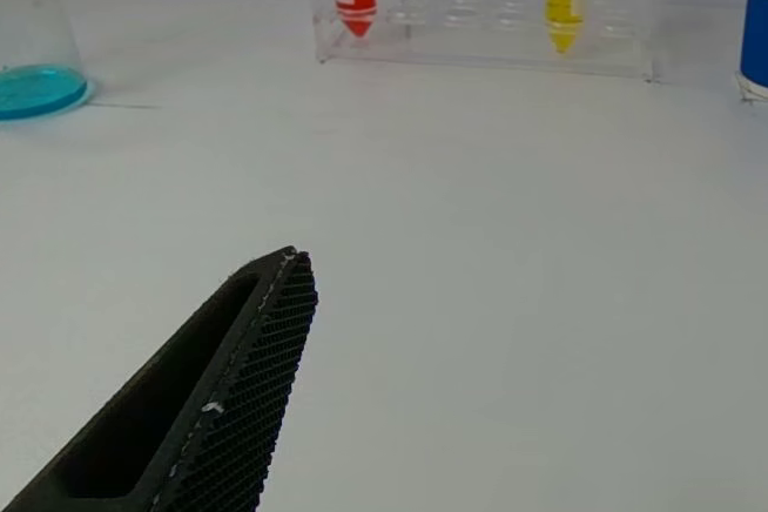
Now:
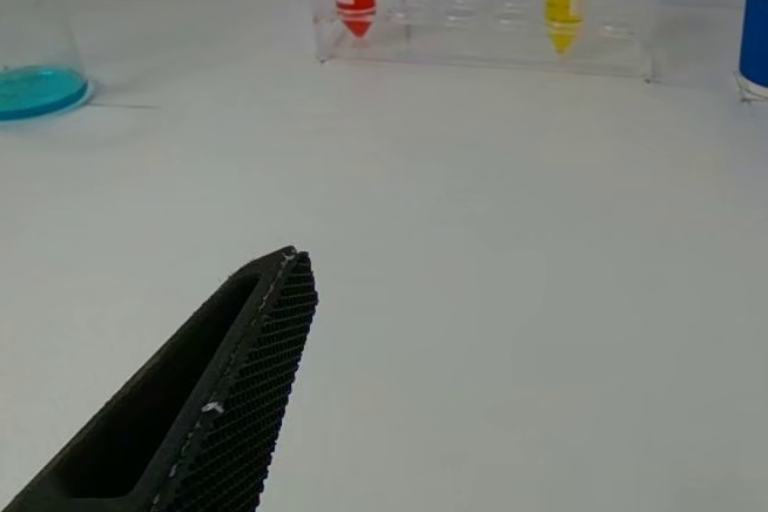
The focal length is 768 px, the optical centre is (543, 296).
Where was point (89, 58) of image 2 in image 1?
[89, 57]
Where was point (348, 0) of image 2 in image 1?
[348, 0]
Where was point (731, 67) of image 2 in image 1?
[732, 67]
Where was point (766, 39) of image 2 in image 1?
[767, 39]
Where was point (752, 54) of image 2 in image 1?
[753, 54]
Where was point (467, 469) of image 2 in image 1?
[468, 471]
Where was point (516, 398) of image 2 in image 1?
[516, 400]
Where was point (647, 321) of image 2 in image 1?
[648, 322]
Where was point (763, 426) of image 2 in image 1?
[765, 428]
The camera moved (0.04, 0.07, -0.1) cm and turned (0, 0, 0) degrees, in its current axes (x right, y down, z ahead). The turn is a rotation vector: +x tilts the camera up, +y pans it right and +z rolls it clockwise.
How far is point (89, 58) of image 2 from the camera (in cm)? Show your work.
Same point in image 1: (89, 57)
Lens distortion: small
With the camera's turn undone = (89, 57) rotated by (0, 0, 0) degrees = (89, 57)
Shift in y = 57 - 58 = -1 px, too small to triangulate
Estimated depth ≈ 51.9 cm
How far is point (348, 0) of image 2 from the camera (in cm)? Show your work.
Same point in image 1: (348, 0)
Lens distortion: small
With the camera's turn undone = (348, 0) rotated by (0, 0, 0) degrees = (348, 0)
Shift in x = 348 - 348 = 0 px, too small to triangulate
Estimated depth ≈ 51.9 cm
